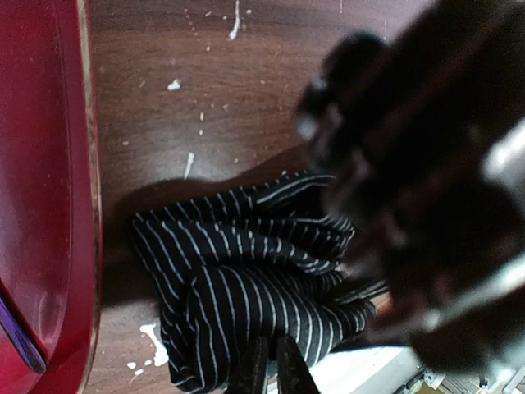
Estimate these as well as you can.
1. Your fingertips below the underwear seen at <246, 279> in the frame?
yes
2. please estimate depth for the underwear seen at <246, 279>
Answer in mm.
about 95 mm
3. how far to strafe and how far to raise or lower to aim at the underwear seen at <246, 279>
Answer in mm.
left by 10 mm, up by 23 mm
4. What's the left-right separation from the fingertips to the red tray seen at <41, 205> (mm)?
left by 75 mm
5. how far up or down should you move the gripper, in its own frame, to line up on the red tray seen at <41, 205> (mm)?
up by 58 mm
